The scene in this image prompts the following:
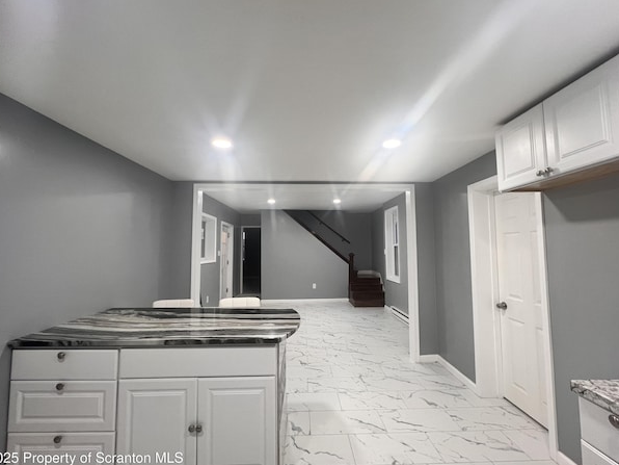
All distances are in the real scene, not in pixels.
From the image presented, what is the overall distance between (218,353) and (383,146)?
206cm

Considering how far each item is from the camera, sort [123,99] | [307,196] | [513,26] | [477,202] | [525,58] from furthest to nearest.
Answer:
[307,196]
[477,202]
[123,99]
[525,58]
[513,26]

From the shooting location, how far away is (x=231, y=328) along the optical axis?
1868 mm

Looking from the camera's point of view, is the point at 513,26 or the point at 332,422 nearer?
the point at 513,26

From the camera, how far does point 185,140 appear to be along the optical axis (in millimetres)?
2307

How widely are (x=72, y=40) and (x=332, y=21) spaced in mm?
1108

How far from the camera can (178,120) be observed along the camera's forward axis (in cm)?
194

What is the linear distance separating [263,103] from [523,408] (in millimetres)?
3390

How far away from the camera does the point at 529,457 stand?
1971 millimetres

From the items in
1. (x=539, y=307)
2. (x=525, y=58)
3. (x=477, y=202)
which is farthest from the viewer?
(x=477, y=202)

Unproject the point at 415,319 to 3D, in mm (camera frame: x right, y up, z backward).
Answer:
(1406, -1153, -3625)

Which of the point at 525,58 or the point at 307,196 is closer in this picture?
the point at 525,58

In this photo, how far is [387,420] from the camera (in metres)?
2.38

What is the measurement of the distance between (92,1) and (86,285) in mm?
2021

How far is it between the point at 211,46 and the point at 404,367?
3.73 meters

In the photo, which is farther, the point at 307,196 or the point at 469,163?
the point at 307,196

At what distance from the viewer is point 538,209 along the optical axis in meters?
2.01

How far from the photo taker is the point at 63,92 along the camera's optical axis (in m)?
1.56

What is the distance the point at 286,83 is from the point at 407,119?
914 millimetres

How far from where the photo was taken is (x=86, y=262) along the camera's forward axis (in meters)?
2.19

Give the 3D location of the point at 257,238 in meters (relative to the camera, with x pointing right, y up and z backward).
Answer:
(-1.91, -0.23, -9.98)

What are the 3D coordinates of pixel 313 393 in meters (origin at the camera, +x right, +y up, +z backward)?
(0.04, -1.65, -2.81)

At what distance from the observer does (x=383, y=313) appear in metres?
6.20
